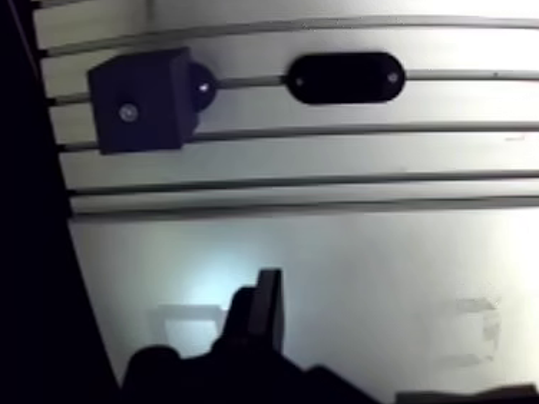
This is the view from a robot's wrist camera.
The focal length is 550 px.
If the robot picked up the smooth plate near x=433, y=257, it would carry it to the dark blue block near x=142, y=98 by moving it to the left in the frame.
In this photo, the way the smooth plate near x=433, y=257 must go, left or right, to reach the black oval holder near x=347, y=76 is left.
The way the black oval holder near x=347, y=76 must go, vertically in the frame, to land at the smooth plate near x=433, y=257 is down.
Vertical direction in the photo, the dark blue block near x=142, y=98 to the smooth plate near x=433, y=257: down.
